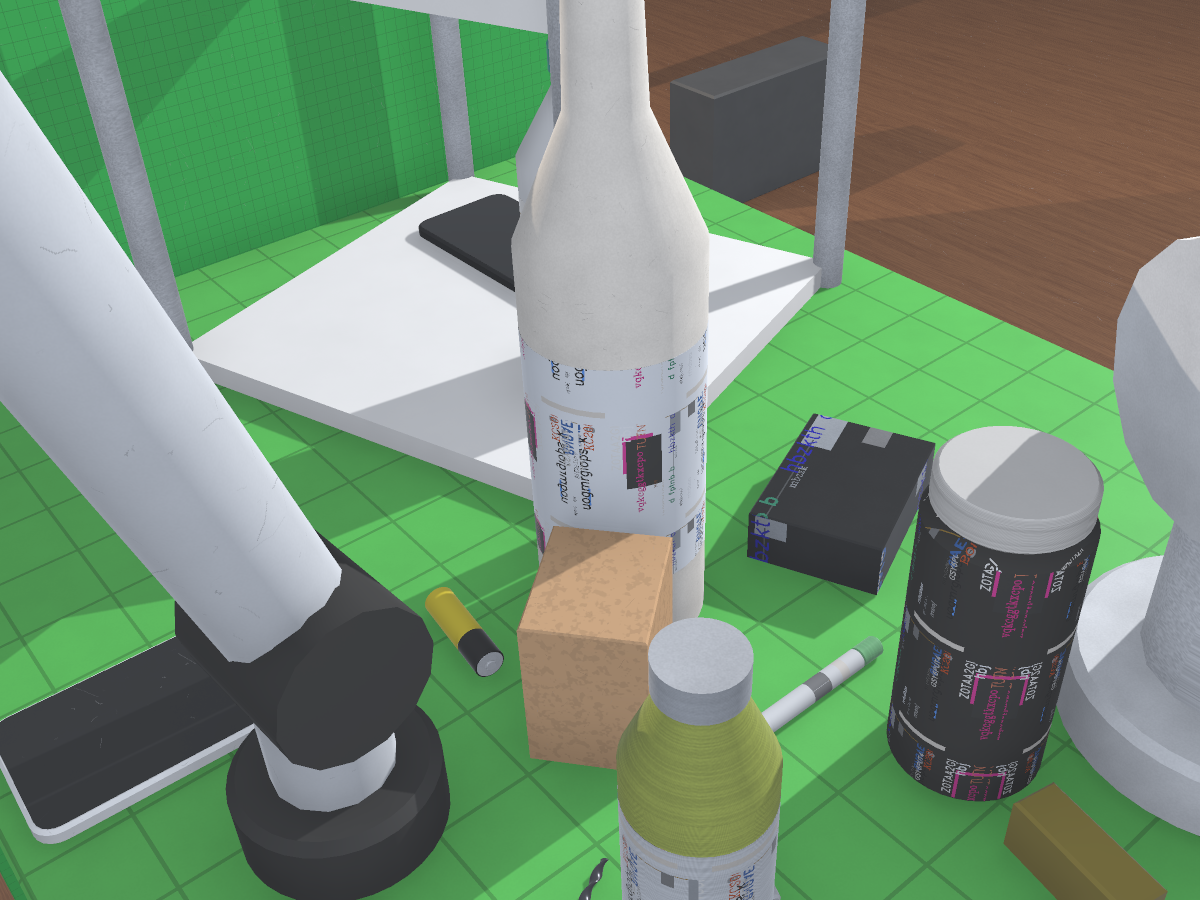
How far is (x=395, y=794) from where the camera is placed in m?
0.461

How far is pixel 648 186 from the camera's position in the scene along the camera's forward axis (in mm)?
448

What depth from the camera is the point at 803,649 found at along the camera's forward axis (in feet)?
1.838

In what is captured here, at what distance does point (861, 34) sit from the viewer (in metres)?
0.724

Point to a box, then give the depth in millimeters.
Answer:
[841,502], 596 millimeters

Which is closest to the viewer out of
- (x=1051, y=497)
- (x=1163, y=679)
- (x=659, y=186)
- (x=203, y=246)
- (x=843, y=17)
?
(x=1051, y=497)

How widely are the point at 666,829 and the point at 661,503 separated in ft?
0.565

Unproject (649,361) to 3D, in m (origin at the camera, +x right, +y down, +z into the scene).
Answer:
(0.019, -0.033, 0.474)

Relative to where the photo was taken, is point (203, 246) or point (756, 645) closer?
point (756, 645)

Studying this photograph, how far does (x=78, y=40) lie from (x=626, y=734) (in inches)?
18.61

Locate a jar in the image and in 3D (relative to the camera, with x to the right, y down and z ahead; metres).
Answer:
[992,609], at (0.133, 0.054, 0.426)

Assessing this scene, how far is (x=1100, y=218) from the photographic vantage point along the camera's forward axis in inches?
89.55

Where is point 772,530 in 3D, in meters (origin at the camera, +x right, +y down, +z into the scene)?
(0.081, 0.038, 0.593)

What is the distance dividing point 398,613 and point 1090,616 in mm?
290

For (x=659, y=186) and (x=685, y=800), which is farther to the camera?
(x=659, y=186)

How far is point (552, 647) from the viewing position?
18.66 inches

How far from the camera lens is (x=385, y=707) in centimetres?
43.0

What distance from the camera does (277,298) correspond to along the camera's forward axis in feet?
2.641

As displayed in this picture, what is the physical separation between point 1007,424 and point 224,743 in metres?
0.437
